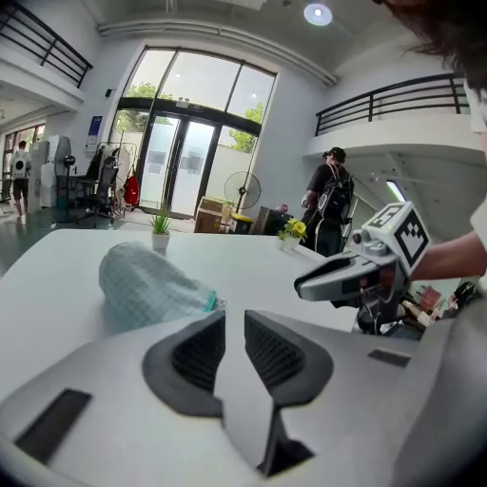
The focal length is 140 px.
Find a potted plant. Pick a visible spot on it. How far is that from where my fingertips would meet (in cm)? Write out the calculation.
Where the fingertips would meet: pixel (243, 306), depth ~ 11.0 cm
Potted plant: pixel (295, 232), depth ~ 65.7 cm
Ahead = object depth - fingertip depth = 65.7 - 11.0 = 54.7 cm
Right of the fingertips ~ 29.0 cm
Down from the fingertips ~ -9.4 cm
Distance = sqrt(ahead**2 + right**2 + down**2) = sqrt(54.7**2 + 29.0**2 + (-9.4)**2) = 62.6 cm
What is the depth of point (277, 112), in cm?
244.3
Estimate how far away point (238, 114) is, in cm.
256.6
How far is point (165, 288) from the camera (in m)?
0.20
